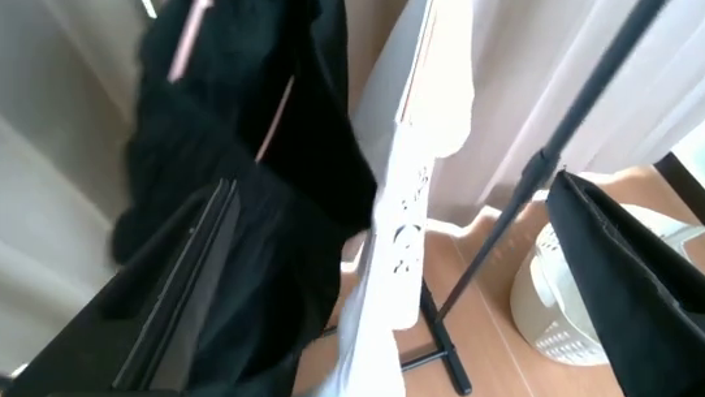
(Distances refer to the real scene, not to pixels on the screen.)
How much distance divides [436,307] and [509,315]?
0.731 ft

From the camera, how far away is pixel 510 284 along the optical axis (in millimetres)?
1278

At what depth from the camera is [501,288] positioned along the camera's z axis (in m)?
1.27

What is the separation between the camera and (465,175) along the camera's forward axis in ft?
3.37

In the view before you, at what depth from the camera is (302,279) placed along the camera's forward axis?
0.987 ft

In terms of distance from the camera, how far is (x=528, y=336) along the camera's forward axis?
1133 millimetres

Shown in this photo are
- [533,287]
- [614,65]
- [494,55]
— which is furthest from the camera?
[533,287]

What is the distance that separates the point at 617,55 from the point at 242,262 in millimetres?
284

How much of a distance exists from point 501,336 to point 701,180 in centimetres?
83.3

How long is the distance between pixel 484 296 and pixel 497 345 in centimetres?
14.8

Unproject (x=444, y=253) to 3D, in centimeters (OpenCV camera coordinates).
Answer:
(28.7, 17.1, 130.9)

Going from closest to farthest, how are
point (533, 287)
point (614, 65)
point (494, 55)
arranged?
1. point (614, 65)
2. point (494, 55)
3. point (533, 287)

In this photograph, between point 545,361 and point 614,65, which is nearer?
point 614,65

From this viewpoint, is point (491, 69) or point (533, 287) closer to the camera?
point (491, 69)

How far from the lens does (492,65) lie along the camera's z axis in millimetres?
706

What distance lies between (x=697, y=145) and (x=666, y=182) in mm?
163

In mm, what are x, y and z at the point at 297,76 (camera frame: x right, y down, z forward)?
(-42, -94, 327)

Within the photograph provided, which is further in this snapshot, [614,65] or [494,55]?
[494,55]

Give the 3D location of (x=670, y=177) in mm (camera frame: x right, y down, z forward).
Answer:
(1082, -71, 1400)

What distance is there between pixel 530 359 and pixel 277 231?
3.663 feet

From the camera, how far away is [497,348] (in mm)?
1173

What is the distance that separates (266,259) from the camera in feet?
0.90

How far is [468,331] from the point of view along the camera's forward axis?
1.20 m
